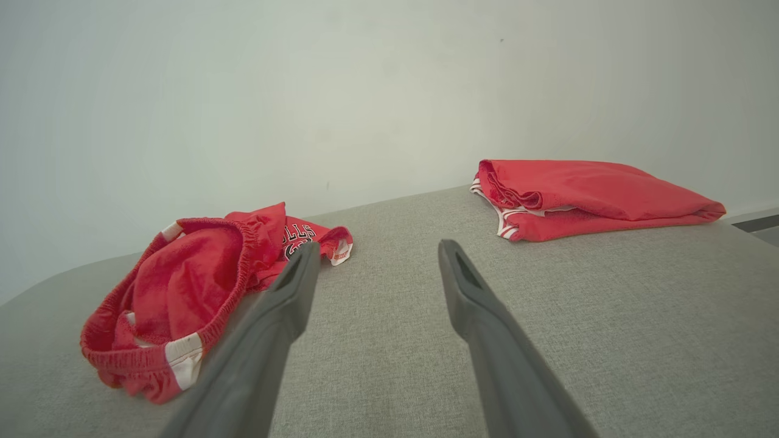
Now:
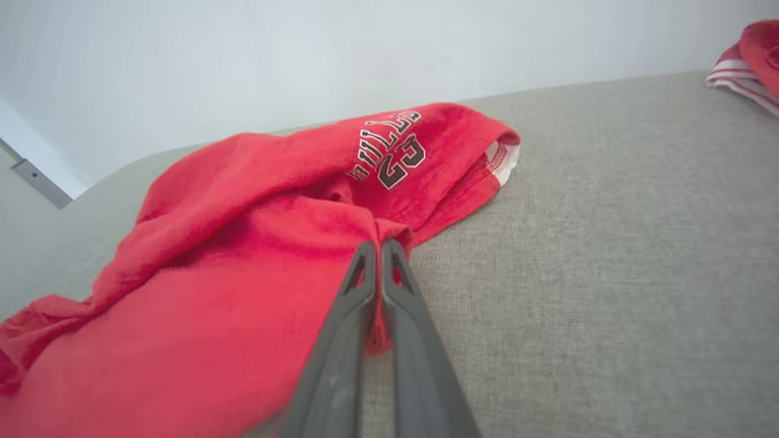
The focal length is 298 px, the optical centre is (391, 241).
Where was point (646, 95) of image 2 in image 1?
[439, 200]
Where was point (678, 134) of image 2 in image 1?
[444, 221]
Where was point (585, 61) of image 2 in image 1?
[425, 177]
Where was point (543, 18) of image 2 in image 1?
[393, 154]
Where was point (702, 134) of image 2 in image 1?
[455, 220]
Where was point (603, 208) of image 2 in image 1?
[397, 261]
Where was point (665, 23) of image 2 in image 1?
[466, 154]
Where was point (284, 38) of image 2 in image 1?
[210, 165]
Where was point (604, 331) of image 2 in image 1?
[385, 315]
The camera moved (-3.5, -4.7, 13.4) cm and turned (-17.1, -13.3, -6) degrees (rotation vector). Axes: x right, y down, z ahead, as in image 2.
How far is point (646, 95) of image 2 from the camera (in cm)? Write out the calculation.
Same point in image 1: (439, 200)
Lens distortion: too large to triangulate
Estimated depth ≈ 24.0 cm
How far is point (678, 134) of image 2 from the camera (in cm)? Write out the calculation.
Same point in image 1: (444, 221)
Lens distortion: too large to triangulate
Estimated depth ≈ 19.0 cm
